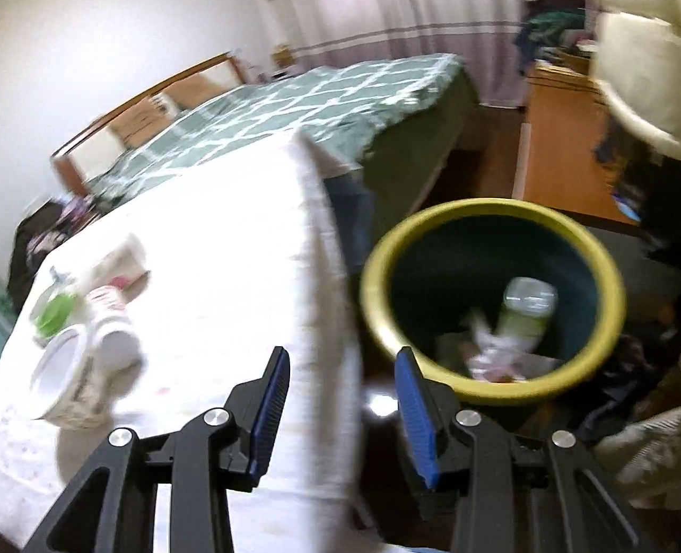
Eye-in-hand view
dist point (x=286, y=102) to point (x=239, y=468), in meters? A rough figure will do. Roughly 1.87 m in a straight line.
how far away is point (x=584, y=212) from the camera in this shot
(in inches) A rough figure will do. About 17 in from the camera.
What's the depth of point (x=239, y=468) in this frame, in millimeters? Maybe 61 mm.
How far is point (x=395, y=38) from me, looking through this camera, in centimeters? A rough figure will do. 229 cm or so.
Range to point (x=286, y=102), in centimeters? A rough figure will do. Looks like 161 cm.
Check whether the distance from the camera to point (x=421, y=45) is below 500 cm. Yep.
